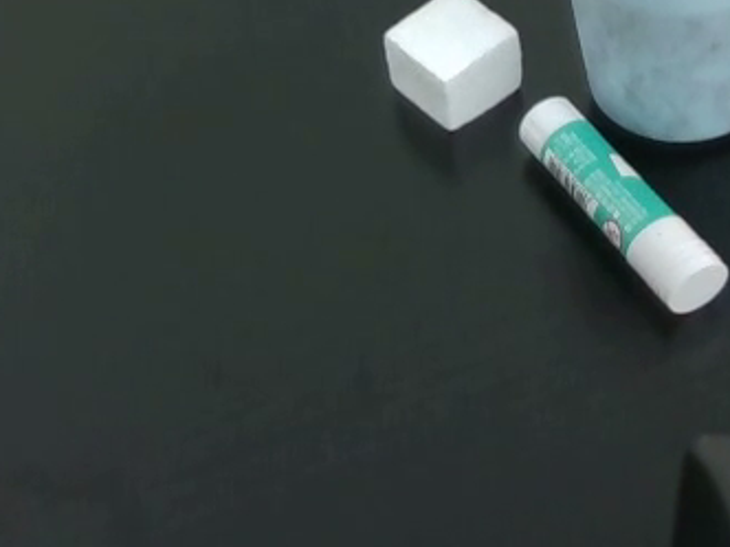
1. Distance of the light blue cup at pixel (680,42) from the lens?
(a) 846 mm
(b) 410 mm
(b) 410 mm
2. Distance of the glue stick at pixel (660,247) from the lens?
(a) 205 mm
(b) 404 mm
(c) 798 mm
(b) 404 mm
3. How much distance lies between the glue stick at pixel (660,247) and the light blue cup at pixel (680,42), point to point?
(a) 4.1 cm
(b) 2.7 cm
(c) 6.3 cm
(c) 6.3 cm
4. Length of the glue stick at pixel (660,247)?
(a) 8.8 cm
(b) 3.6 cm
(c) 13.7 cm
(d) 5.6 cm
(a) 8.8 cm
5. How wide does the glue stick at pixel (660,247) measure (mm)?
19 mm.
